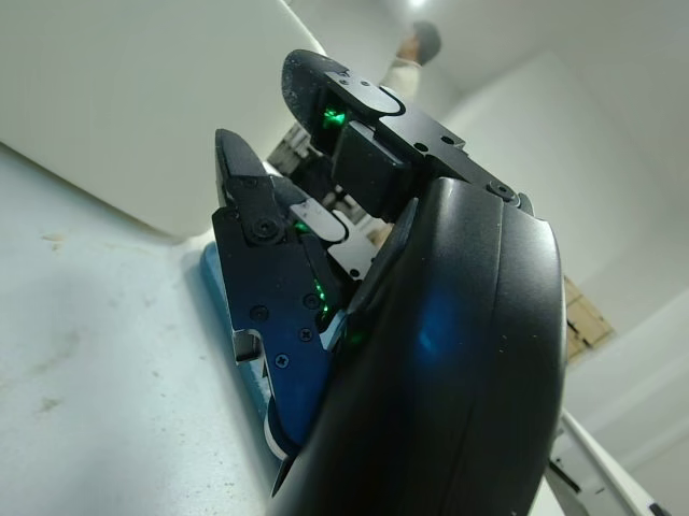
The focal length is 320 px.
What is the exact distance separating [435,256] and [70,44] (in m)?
0.21

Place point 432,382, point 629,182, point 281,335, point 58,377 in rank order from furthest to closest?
point 629,182, point 58,377, point 281,335, point 432,382

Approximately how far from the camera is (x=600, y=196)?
10.396ft

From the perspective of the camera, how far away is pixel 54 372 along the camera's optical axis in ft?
0.41

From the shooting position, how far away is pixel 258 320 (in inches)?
2.88

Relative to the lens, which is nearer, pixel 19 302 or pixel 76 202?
pixel 19 302

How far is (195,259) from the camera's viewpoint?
0.24 m

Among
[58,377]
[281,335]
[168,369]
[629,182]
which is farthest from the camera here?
[629,182]

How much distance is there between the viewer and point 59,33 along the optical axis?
15.3cm

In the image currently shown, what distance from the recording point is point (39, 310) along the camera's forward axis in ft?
0.44

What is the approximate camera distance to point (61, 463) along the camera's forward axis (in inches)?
4.18

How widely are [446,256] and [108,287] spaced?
0.18 metres

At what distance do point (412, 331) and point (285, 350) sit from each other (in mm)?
30

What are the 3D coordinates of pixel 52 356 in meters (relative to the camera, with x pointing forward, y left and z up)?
(0.127, 0.112, -0.042)

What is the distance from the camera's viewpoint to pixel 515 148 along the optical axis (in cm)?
341.8

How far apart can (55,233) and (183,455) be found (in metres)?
0.13

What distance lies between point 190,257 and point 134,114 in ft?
0.33

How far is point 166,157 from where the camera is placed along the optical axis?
19.5cm

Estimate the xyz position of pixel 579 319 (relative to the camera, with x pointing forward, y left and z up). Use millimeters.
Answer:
(2547, -1960, -536)

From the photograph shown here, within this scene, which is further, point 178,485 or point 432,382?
point 178,485

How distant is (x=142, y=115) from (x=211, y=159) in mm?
42

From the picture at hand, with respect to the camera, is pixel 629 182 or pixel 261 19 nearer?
pixel 261 19

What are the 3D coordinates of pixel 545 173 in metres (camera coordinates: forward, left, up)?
(3.321, -2.191, 0.814)
